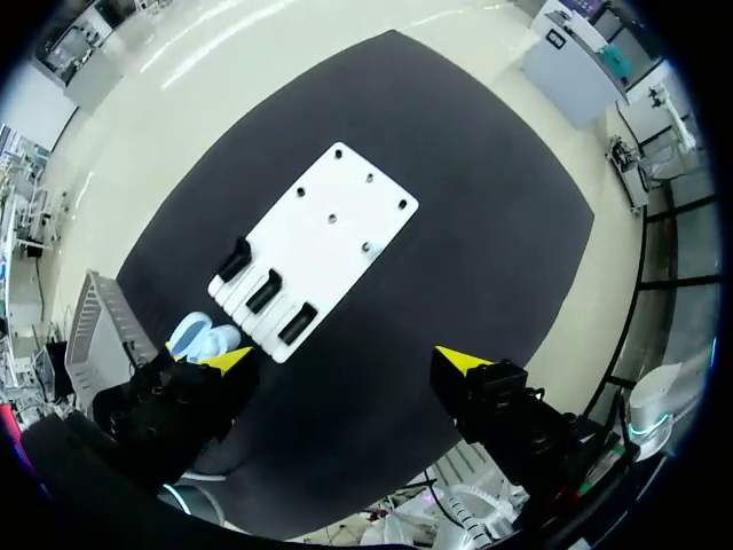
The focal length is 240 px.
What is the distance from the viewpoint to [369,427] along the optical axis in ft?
0.988

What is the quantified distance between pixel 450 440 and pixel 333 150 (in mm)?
500

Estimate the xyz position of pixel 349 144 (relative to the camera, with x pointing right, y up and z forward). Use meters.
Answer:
(-0.004, 0.190, 0.342)

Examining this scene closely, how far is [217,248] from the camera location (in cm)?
32.4

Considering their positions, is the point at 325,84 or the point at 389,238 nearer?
the point at 389,238

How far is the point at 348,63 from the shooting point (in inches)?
14.36

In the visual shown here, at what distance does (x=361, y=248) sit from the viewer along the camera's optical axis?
32.4cm

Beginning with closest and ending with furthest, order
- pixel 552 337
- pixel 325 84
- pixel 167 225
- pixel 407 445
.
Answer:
pixel 407 445, pixel 167 225, pixel 325 84, pixel 552 337

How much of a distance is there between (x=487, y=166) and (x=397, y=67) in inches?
10.94

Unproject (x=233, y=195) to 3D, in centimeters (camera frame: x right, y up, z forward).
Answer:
(-18.6, 11.2, 33.2)

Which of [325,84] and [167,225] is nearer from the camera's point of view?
[167,225]

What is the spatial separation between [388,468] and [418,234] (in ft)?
1.239

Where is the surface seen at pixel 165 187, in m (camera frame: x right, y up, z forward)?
(-0.349, 0.150, 0.334)

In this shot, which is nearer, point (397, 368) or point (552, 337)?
point (397, 368)

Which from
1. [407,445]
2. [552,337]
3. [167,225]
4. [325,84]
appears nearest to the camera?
[407,445]

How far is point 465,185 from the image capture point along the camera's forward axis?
0.341 meters

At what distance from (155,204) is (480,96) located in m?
0.684

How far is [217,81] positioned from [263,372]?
60.3cm

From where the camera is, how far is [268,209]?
331 millimetres

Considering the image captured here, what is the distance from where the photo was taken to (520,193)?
0.342m

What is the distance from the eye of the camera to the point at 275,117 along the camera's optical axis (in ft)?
1.140

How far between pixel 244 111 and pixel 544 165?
1.980ft

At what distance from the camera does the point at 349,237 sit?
0.325 meters
